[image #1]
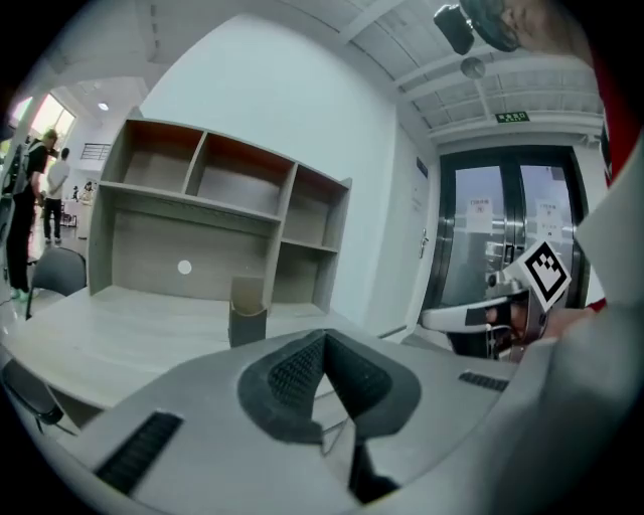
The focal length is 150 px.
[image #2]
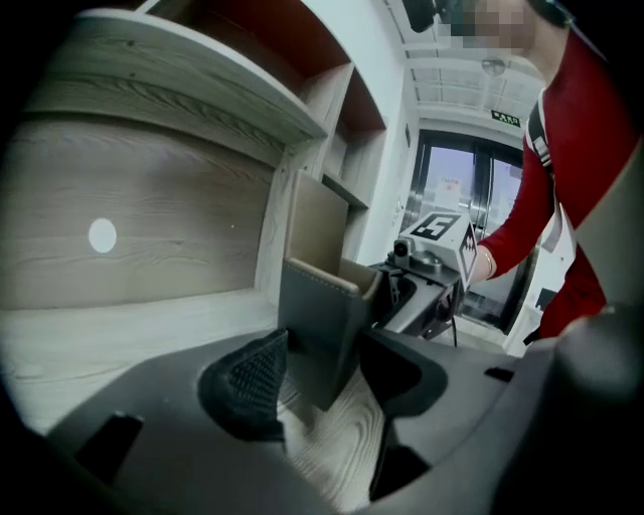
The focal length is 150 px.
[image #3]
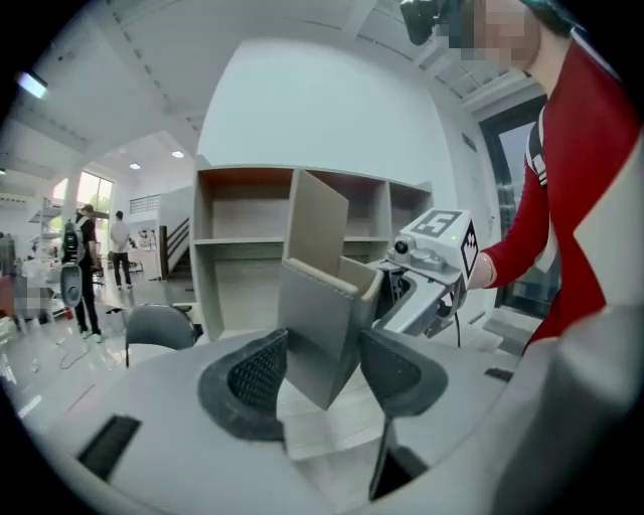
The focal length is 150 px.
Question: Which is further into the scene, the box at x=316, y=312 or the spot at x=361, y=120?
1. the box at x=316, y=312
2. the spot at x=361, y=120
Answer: 2.

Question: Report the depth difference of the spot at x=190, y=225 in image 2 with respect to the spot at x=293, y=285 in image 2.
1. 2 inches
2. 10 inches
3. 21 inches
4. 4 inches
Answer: 4.

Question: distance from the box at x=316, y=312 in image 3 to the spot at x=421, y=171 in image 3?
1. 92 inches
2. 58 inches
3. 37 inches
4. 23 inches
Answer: 3.

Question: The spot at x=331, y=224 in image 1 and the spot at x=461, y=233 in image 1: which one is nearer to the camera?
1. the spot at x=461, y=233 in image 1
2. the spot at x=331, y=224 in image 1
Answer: 2.

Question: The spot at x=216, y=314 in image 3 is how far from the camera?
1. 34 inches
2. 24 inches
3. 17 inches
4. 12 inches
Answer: 3.

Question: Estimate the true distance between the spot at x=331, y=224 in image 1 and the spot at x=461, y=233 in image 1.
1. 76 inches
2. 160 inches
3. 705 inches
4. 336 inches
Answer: 1.

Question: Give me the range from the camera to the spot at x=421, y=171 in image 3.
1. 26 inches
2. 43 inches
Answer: 1.

